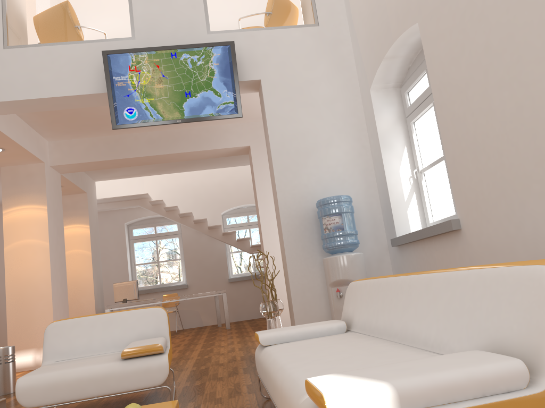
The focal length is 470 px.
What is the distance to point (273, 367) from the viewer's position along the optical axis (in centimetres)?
214

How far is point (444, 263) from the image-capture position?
12.6 ft

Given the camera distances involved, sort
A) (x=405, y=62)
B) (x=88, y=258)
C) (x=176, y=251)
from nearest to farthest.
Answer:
(x=405, y=62) → (x=88, y=258) → (x=176, y=251)

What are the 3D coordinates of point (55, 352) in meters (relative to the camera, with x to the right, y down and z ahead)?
(-1.59, 1.09, 3.46)

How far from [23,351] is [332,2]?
6.23 m

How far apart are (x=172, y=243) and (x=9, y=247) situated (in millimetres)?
6493

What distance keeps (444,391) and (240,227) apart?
10686 mm

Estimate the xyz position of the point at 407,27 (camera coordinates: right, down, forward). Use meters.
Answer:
(1.15, -1.51, 4.02)

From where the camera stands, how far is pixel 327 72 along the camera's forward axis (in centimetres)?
542

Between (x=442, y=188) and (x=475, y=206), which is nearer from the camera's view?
(x=475, y=206)

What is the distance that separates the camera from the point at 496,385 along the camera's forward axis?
1.17m

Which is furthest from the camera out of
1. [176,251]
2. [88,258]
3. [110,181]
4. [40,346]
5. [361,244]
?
[176,251]

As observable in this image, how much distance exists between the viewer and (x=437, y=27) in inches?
138

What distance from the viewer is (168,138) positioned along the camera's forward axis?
7.61 meters

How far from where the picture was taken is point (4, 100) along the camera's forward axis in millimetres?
5004

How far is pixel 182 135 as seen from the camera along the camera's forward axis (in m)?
7.65

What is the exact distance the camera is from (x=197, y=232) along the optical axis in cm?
1130

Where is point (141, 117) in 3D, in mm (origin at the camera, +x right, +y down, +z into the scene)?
(-1392, -921, 5027)

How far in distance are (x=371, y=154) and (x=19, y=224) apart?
17.0 feet

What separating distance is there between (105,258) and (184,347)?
5.05 metres

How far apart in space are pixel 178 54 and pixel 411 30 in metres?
2.40

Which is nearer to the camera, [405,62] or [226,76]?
[405,62]

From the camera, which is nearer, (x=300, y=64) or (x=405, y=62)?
(x=405, y=62)
